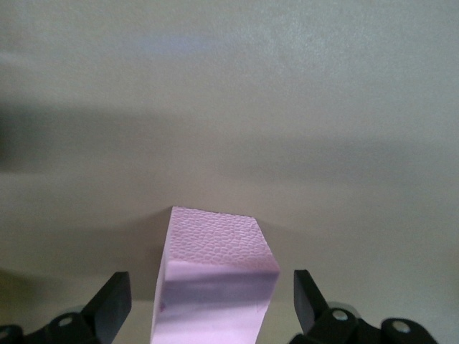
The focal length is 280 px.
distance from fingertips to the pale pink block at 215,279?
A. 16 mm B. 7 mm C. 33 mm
C
